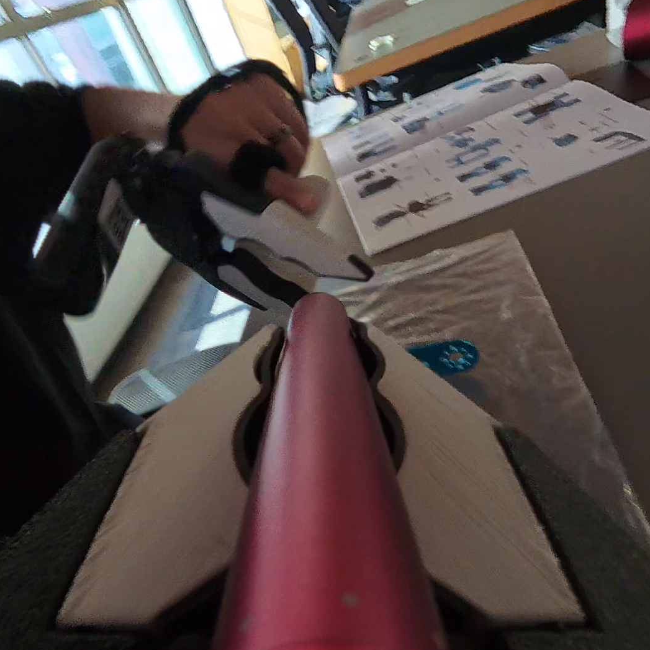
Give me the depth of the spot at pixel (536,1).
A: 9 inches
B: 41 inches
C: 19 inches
B
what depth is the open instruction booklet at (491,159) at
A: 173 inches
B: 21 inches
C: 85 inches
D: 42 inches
B
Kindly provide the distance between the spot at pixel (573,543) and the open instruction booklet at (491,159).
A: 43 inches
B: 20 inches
B
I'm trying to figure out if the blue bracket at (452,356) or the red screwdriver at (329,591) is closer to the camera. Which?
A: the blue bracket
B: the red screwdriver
B
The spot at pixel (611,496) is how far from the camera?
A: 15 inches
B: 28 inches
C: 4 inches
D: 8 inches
D
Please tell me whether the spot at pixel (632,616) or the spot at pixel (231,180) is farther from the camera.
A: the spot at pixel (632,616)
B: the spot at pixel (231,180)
B
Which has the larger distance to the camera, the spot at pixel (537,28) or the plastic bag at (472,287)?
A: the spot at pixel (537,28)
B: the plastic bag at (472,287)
A
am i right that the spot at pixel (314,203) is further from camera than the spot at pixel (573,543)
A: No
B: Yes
B
